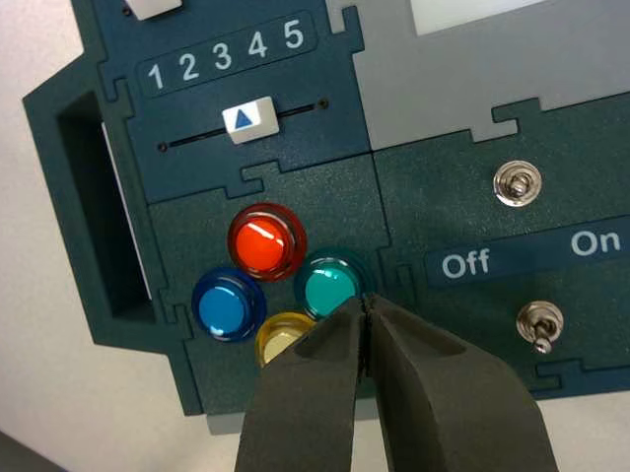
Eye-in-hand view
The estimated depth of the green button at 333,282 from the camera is 162 mm.
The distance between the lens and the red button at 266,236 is 164 mm.
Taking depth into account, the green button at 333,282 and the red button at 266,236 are 32 mm apart.
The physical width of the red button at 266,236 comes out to 31 mm.
